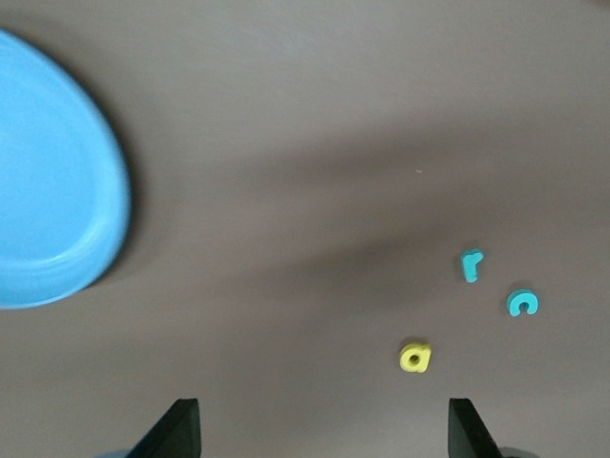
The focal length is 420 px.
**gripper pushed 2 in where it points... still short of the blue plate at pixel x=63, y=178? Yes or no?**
yes

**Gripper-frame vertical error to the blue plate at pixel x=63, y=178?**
up 3.9 in

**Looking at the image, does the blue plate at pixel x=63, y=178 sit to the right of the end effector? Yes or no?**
no

